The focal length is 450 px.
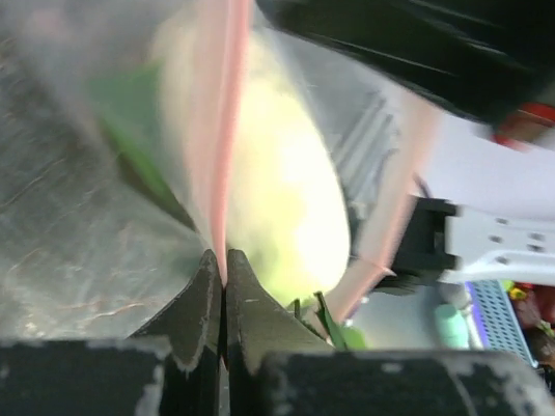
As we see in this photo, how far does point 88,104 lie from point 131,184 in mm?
66

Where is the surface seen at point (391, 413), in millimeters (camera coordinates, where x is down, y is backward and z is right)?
(14, -31, 8)

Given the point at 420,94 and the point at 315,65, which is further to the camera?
the point at 315,65

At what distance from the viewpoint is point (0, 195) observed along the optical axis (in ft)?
0.851

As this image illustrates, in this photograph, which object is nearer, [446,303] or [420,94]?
[420,94]

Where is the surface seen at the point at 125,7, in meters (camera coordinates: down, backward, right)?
(-0.161, -0.345, -0.122)

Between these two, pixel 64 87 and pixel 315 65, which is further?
pixel 315 65

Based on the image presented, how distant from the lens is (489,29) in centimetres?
14.5

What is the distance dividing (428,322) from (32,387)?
779 mm

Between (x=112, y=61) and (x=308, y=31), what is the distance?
22.9 centimetres

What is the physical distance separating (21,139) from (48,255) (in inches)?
3.05

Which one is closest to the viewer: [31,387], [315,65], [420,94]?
[31,387]

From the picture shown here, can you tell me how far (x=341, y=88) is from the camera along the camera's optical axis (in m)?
0.608

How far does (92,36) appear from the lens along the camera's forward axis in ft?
1.050

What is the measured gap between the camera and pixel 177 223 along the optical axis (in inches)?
14.45

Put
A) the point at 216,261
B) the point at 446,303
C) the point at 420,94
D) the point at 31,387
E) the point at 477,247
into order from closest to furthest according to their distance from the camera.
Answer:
the point at 31,387 → the point at 216,261 → the point at 420,94 → the point at 477,247 → the point at 446,303

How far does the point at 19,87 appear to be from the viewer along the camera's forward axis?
0.899 ft

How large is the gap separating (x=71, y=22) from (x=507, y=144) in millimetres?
293

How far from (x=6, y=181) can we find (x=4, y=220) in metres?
0.025

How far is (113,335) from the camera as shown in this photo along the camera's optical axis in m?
0.312

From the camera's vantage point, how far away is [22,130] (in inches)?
10.77

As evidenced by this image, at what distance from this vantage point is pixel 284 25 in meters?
0.155

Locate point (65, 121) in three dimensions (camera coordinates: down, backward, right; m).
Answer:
(-0.060, -0.297, -0.147)
